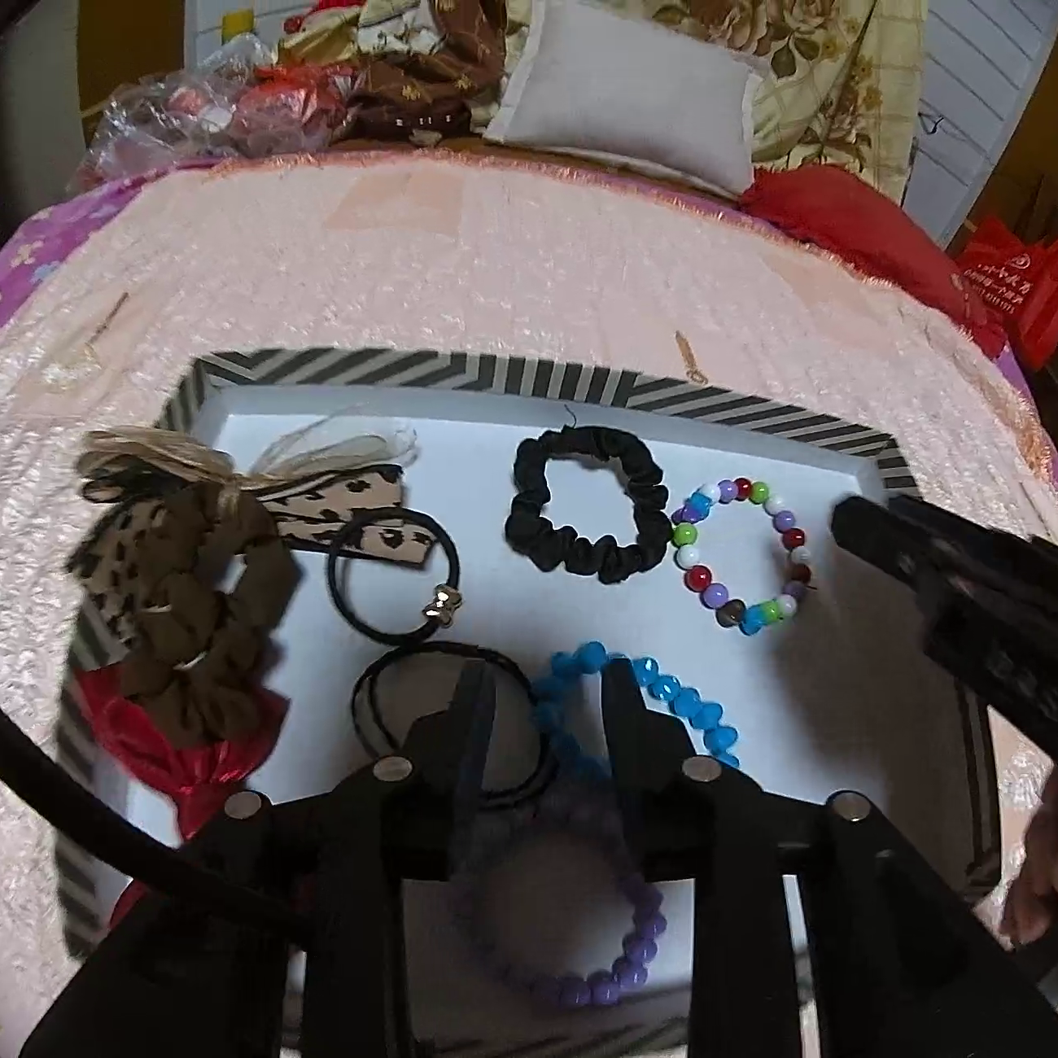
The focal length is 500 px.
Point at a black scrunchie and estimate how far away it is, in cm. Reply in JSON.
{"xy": [530, 534], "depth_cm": 17.5}
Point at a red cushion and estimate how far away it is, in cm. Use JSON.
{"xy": [828, 207], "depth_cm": 46.8}
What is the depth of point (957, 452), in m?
0.30
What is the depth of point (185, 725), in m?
0.10
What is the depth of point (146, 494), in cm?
12.3
